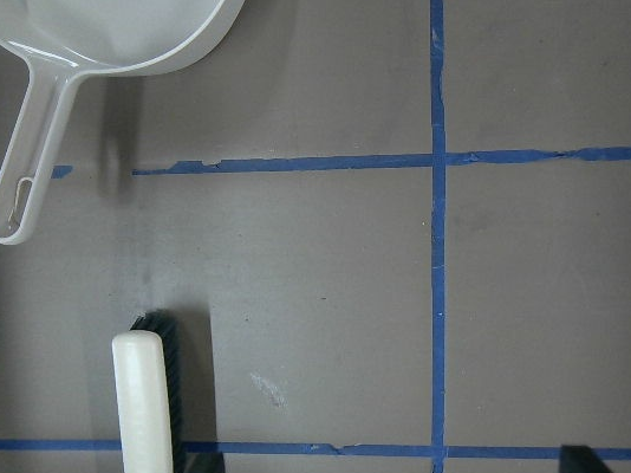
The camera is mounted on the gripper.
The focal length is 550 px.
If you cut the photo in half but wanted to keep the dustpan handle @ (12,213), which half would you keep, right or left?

Left

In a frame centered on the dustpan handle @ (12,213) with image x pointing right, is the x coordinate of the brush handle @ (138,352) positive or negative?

Positive

